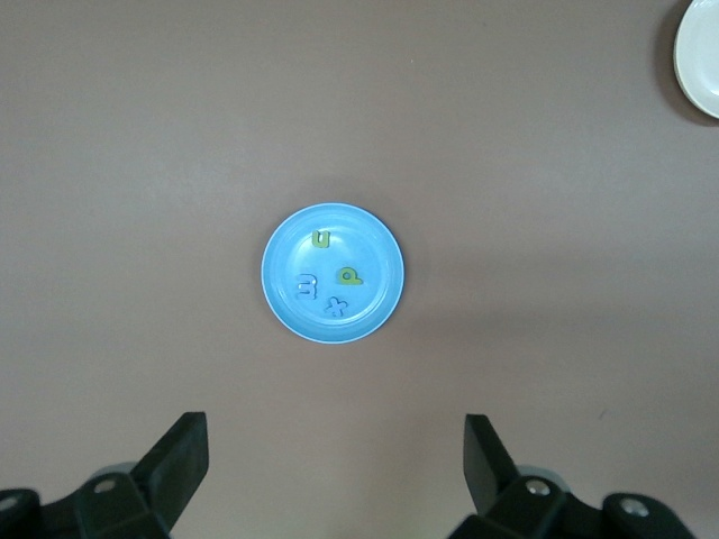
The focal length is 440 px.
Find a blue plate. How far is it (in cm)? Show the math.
Location: (333, 266)
Endpoints: (262, 273), (403, 273)
Span in the image = 403 - 262 = 141 px
Real span ≈ 19.9 cm
Depth = focal length × real span / span in the image = 440 × 19.9 / 141 = 62.1 cm
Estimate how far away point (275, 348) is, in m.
0.650
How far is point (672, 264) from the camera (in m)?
0.645
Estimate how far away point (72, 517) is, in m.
0.099
